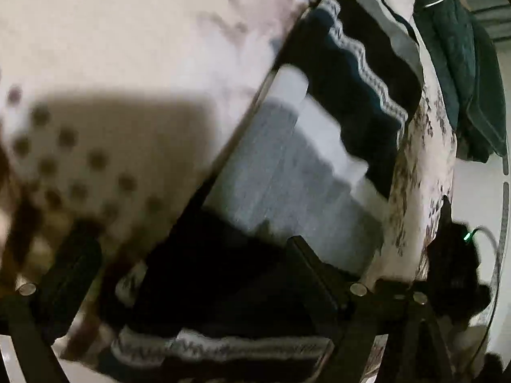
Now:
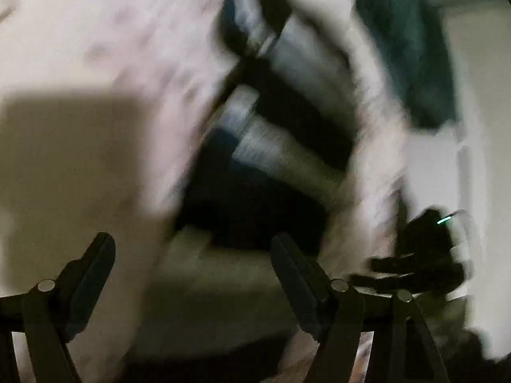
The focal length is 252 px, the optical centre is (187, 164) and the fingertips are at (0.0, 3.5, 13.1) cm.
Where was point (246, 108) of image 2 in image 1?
[334, 11]
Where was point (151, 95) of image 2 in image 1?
out of view
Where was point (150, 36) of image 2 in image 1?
out of view
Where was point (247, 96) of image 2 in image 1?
[333, 3]
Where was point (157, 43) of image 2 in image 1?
out of view
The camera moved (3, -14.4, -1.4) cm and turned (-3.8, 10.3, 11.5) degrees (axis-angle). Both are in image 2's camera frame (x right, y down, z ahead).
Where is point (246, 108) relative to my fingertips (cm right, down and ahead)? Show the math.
In image 1: (334, 11)
Lens distortion: too large to triangulate
Estimated depth: about 20.9 cm
Right of the camera: about 5.1 cm
Down from the camera: about -4.9 cm
From the fingertips = (right, down, depth) - fingertips = (5.1, -4.9, 20.9) - (0.0, 3.5, 13.1) = (5.1, -8.4, 7.8) cm
Between the fingers? no
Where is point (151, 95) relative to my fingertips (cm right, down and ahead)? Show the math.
In image 1: out of view, so can't triangulate
Estimated depth: about 19.4 cm
Right of the camera: about -2.8 cm
Down from the camera: about -5.5 cm
From the fingertips = (right, down, depth) - fingertips = (-2.8, -5.5, 19.4) - (0.0, 3.5, 13.1) = (-2.8, -9.0, 6.3) cm
Between the fingers? no
